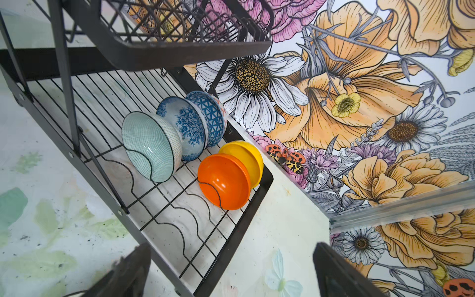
Operator: Relative to the finely gridded mint green bowl seen at x=151, y=137, is the camera's pointing error a rightward one?
Robot: yes
Operator: Is a right pan the correct fix for the finely gridded mint green bowl seen at x=151, y=137 being off-centre?
Robot: no
